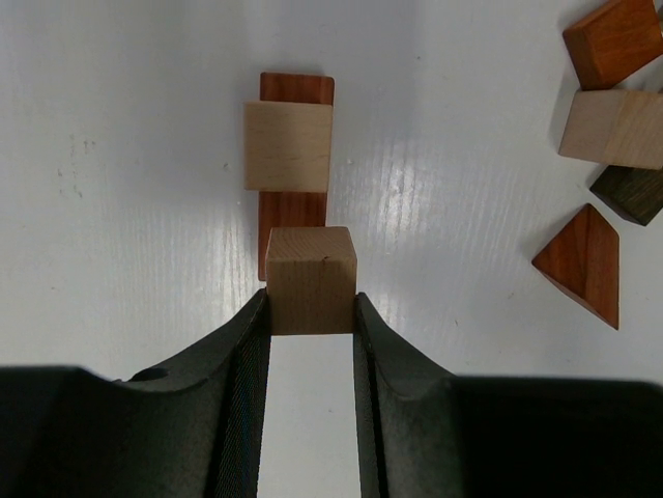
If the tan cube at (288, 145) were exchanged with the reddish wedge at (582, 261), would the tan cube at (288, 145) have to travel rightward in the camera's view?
yes
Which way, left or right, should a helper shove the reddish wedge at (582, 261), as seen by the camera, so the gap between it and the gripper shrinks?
left
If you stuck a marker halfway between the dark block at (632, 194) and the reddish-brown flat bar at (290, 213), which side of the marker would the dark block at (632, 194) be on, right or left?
right
